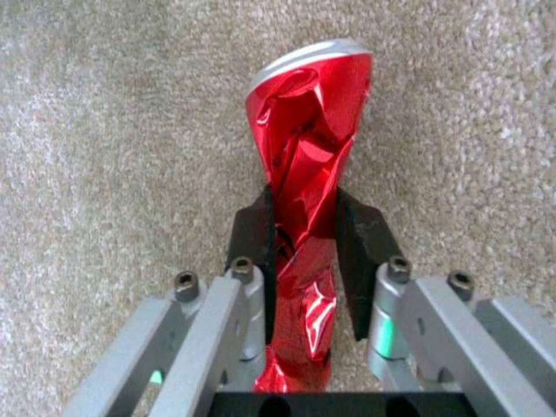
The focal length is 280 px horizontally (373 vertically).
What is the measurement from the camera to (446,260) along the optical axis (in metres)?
0.13

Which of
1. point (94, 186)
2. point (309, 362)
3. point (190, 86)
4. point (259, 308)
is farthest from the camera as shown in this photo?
point (94, 186)

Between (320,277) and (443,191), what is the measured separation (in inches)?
2.55

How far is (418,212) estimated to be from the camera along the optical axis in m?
0.13

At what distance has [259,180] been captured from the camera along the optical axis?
0.530 feet

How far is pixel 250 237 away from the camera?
0.10 metres

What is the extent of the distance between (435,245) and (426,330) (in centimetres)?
7.5

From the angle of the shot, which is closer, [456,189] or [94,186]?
[456,189]

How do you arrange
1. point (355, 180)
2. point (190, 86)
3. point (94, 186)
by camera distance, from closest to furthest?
1. point (355, 180)
2. point (190, 86)
3. point (94, 186)

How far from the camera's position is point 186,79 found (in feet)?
0.56

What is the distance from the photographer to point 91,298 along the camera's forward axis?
0.687ft

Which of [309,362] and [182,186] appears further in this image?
[182,186]

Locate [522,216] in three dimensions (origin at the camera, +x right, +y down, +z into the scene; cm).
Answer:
(10.4, 0.2, 12.0)

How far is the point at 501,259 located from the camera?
0.12 metres

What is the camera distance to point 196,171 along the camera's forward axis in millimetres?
174

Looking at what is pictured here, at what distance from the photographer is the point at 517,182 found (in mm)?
120

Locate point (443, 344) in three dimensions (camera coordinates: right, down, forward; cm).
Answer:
(3.6, 2.2, 6.2)

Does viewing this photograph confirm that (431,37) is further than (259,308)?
Yes

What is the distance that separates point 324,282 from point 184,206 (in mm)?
100

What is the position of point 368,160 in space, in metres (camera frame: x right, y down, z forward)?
(0.045, -0.018, 0.141)

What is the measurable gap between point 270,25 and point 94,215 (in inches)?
6.24

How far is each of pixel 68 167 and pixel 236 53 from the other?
0.486ft

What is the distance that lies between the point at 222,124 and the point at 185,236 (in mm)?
58
